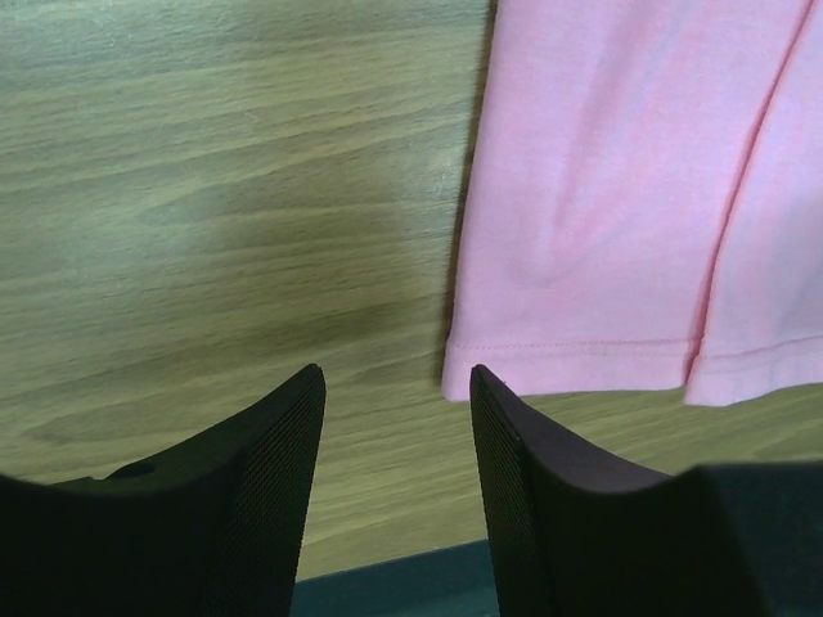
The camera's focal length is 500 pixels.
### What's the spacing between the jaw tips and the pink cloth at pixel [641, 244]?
The gap is 10.3 centimetres.

